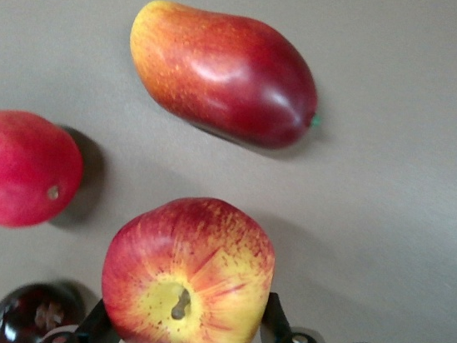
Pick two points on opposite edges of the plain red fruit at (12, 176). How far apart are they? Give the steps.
True size ≈ 7.3 cm
Edges: (12, 111), (12, 227)
Size in pixels = 227 − 111 = 116 px
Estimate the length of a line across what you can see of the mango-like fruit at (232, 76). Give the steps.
True size ≈ 11.3 cm
Edges: (130, 46), (317, 102)
Size in pixels = √((317 − 130)² + (102 − 46)²) = 195 px
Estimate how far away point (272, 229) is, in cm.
22.0
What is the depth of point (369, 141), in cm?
20.6
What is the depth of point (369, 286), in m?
0.211
